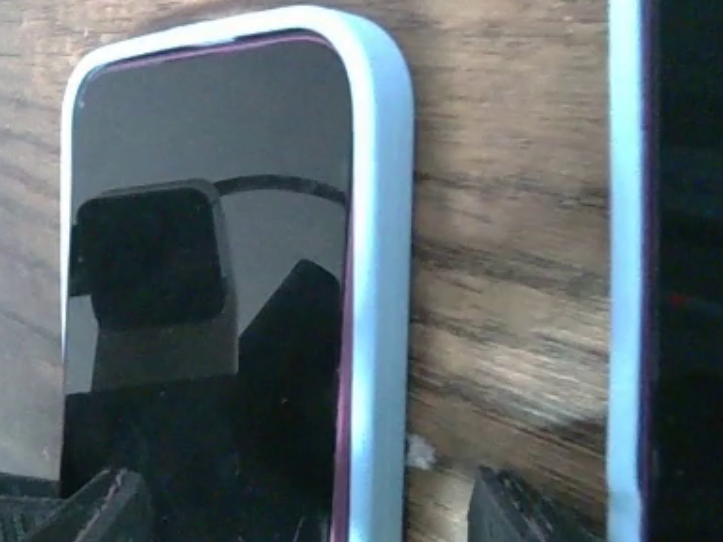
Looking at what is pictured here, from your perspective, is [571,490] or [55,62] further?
[55,62]

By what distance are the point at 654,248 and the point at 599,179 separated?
0.049 feet

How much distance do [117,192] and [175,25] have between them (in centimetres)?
3.3

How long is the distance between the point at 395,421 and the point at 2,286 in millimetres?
128

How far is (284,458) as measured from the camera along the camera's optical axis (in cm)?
10.6

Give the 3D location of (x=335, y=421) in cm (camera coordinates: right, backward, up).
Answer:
(-0.4, -10.0, -2.0)

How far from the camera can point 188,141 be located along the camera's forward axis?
0.381 feet

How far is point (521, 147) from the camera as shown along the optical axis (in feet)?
0.307

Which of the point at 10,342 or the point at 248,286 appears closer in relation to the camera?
the point at 248,286

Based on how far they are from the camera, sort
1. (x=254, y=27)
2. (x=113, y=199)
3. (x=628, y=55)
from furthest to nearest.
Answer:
(x=113, y=199)
(x=254, y=27)
(x=628, y=55)

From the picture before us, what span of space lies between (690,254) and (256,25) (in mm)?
66

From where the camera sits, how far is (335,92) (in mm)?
97

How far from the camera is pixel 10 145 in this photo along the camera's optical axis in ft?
0.570

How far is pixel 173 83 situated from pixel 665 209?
0.257ft

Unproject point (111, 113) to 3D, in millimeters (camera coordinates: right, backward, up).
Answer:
(-45, -128, 28)

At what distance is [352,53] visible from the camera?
0.095 meters

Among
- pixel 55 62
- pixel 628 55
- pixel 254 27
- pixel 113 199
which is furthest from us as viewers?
pixel 55 62

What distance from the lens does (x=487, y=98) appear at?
96 millimetres

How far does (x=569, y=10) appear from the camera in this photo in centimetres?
8.8

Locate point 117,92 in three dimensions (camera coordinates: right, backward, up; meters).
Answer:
(-0.044, -0.127, 0.032)

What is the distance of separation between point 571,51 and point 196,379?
0.073 metres

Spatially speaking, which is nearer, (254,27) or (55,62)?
(254,27)

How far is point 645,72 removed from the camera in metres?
0.074
